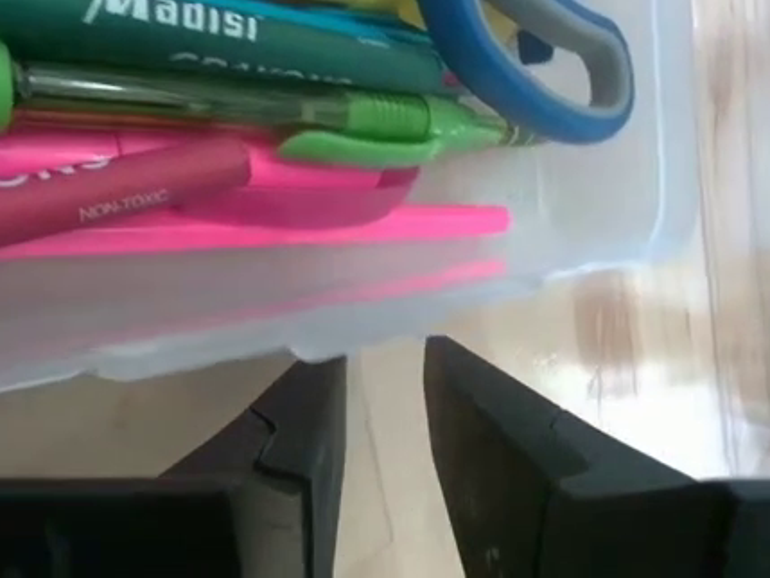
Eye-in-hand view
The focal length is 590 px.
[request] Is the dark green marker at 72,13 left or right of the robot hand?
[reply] left
